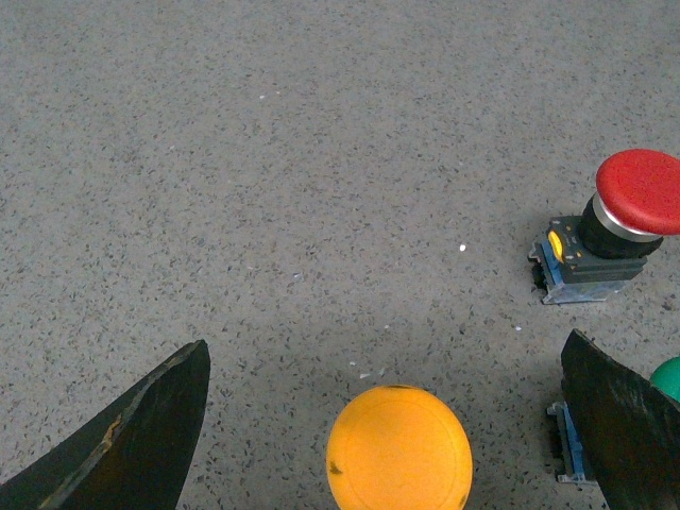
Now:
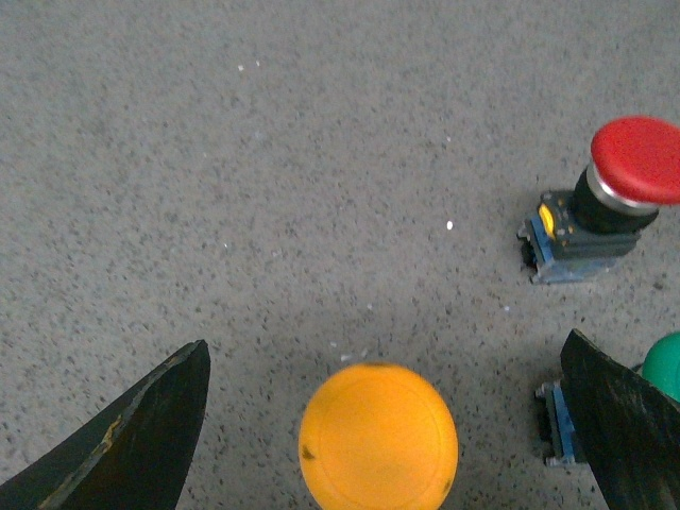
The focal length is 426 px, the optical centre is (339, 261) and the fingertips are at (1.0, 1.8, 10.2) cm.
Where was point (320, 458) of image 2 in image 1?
[346, 473]
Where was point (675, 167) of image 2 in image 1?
[677, 199]
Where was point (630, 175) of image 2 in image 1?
[634, 207]
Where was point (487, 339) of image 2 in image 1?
[499, 358]
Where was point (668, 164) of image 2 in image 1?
[671, 196]
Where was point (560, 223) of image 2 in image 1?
[568, 248]
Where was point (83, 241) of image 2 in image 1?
[116, 264]
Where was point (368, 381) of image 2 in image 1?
[390, 401]
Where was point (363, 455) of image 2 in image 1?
[386, 470]
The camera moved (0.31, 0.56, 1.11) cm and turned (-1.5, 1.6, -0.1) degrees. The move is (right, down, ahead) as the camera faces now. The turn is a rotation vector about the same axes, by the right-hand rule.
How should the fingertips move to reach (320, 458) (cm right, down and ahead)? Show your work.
Match in image 1: (346, 473)
Lens distortion: small
With the camera's turn undone = (346, 473) rotated by (1.5, -1.6, 0.1) degrees = (334, 459)
Shift in x = 334 - 320 = 14 px
Pixels from centre = 334 - 339 = -5 px
Depth = (focal length * move right - pixels from centre * move ahead) / shift = (426 * 0.31 - (-5) * 1.11) / 14 = (132.06 - (-5.55)) / 14 = 137.61 / 14 = 9.8 cm
Right of the camera = (x - centre x) * depth / focal length = (320 - 339) * 9.8 / 426 = -0.4 cm
Down from the camera = (y - centre y) * depth / focal length = (458 - 261) * 9.8 / 426 = 4.5 cm
From the fingertips = (right, down, depth) - fingertips = (-0.4, 4.5, 9.8) - (1.0, 1.8, 10.2) = (-1.4, 2.7, -0.4) cm
Would closing now pinch that exact spot? no
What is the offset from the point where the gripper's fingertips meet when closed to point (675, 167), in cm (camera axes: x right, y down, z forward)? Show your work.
Match in image 1: (677, 199)
Lens distortion: small
With the camera's turn undone = (677, 199) rotated by (1.5, -1.6, 0.1) degrees = (659, 190)
Shift in y = 190 - 167 = 23 px
Pixels from centre = 190 - 261 = -71 px
Depth = (focal length * move down - pixels from centre * move ahead) / shift = (426 * 0.56 - (-71) * 1.11) / 23 = (238.56 - (-78.81)) / 23 = 317.37 / 23 = 13.8 cm
Right of the camera = (x - centre x) * depth / focal length = (675 - 339) * 13.8 / 426 = 10.9 cm
Down from the camera = (y - centre y) * depth / focal length = (167 - 261) * 13.8 / 426 = -3.0 cm
From the fingertips = (right, down, depth) - fingertips = (10.9, -3.0, 13.8) - (1.0, 1.8, 10.2) = (9.9, -4.8, 3.6) cm
Would closing now pinch that exact spot? no
